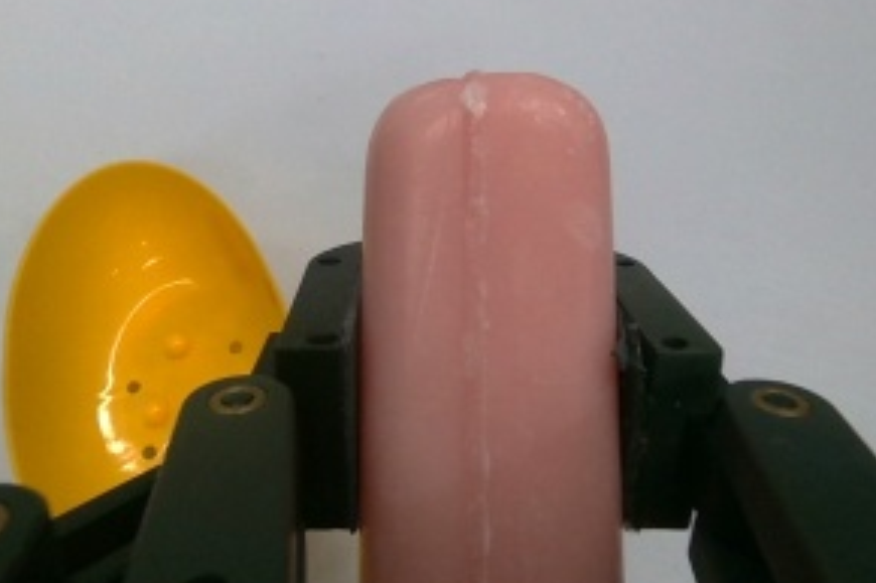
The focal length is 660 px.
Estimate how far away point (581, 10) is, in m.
0.29
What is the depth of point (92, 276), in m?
0.19
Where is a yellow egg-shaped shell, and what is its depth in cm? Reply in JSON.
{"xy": [134, 327], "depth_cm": 19.7}
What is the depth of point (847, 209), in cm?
25.5
